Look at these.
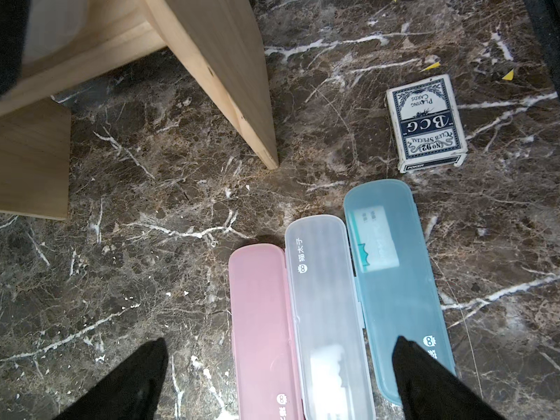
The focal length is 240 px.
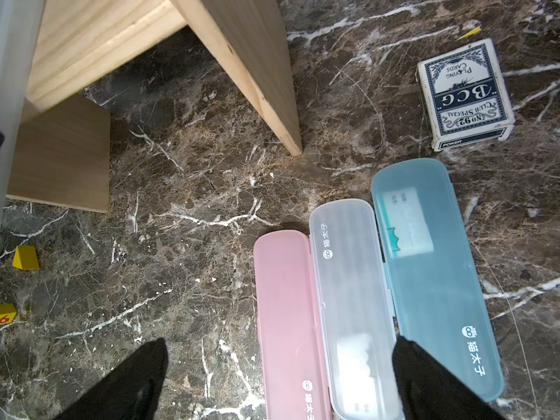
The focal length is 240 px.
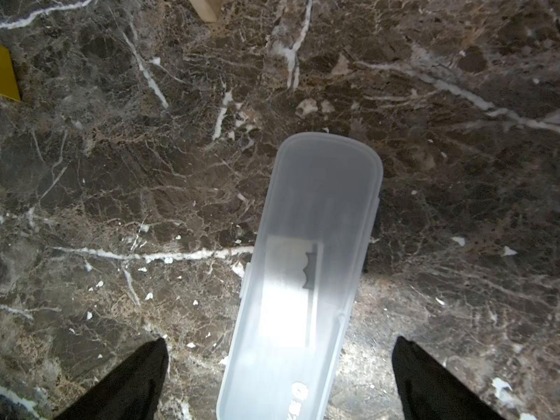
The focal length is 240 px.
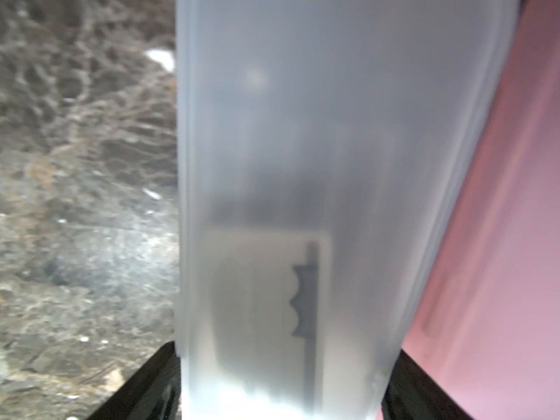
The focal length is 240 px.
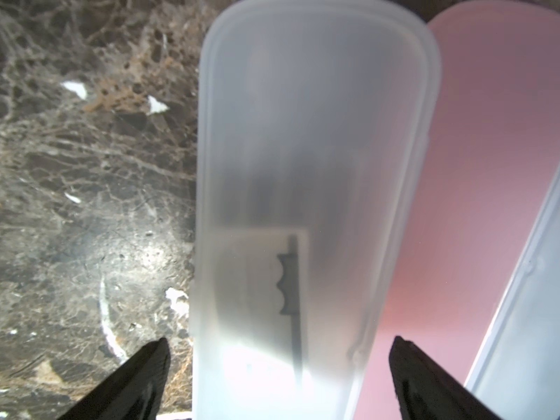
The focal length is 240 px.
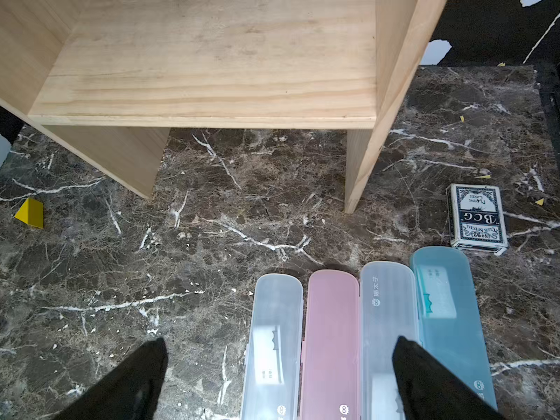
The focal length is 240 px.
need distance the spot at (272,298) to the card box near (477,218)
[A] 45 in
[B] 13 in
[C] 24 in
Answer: [B]
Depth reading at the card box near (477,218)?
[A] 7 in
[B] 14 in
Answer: [B]
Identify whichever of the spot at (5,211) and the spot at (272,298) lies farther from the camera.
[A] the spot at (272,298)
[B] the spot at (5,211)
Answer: [B]
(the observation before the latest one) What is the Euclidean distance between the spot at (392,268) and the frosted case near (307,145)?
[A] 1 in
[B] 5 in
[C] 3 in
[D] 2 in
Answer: [C]
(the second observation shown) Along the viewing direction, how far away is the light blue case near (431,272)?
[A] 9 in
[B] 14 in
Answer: [A]
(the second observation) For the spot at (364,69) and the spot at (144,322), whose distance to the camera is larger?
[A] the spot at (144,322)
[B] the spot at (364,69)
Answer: [A]
